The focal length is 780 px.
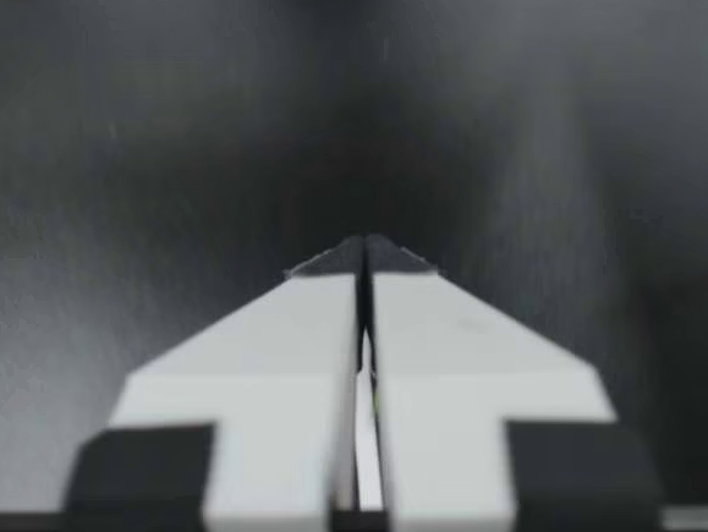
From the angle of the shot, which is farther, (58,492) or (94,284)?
(94,284)

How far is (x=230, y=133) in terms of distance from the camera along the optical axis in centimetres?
42.3

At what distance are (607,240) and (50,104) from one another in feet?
1.032

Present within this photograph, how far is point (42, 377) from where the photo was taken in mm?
359

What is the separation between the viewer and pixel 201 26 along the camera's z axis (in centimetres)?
46.6

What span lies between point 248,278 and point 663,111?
0.230 m

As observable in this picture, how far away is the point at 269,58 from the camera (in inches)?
17.67

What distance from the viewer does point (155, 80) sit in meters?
0.449

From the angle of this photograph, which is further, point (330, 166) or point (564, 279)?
point (330, 166)

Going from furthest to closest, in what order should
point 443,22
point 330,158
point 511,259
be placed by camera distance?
point 443,22
point 330,158
point 511,259

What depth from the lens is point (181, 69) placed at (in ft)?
1.479

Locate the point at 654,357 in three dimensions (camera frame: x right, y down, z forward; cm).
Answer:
(13.1, 4.0, 33.8)

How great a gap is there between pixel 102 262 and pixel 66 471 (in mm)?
104

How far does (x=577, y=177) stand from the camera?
0.388 m

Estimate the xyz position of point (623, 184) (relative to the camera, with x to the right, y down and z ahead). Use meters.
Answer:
(0.133, -0.040, 0.383)

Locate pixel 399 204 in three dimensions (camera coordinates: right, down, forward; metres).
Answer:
(0.023, -0.030, 0.388)

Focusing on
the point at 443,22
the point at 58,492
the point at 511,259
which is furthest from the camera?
the point at 443,22

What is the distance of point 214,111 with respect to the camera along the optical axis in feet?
1.417

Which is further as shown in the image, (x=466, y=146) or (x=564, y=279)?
(x=466, y=146)

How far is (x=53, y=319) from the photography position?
1.226ft

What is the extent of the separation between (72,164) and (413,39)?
0.663 ft

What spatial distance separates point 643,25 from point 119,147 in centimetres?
29.9

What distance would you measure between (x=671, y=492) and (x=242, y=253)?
0.218 meters
